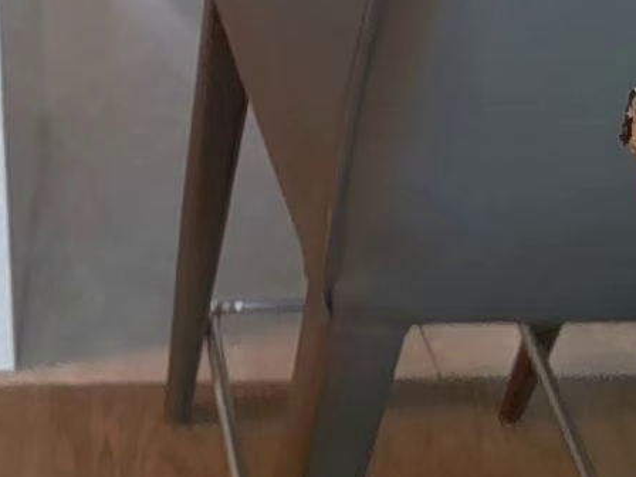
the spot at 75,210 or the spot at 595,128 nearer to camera the spot at 595,128
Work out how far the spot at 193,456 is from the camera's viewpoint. about 39.9 inches
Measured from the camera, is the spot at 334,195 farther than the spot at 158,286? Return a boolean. false
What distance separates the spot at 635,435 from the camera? about 45.2 inches
